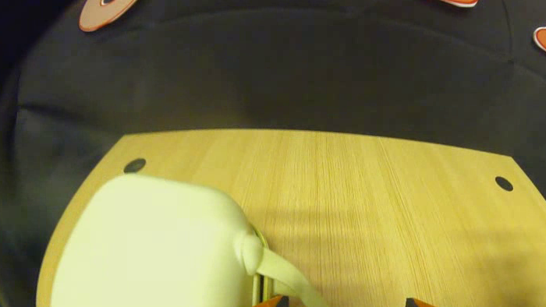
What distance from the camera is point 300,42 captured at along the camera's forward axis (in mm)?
396

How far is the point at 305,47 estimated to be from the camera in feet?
1.316

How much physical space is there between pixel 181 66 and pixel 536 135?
0.856 metres

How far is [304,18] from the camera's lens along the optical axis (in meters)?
0.360

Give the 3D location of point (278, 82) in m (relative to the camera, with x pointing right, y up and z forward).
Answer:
(0.003, 0.153, 0.464)

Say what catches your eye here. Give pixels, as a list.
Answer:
- wooden table (398, 215)
- cream suitcase (149, 269)

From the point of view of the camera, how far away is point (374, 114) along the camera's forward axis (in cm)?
48.1

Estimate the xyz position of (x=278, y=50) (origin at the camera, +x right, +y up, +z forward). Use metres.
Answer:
(-0.005, 0.209, 0.413)

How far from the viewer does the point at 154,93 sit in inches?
19.83

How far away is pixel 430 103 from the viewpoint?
16.79 inches

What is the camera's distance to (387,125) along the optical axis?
496mm

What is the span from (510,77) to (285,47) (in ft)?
1.473

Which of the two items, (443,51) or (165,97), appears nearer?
(443,51)

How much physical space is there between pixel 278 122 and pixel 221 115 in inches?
5.11

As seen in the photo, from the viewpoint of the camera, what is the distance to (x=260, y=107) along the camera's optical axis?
0.515m

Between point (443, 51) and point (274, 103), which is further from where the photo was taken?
point (274, 103)

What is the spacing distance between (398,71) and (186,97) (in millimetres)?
420
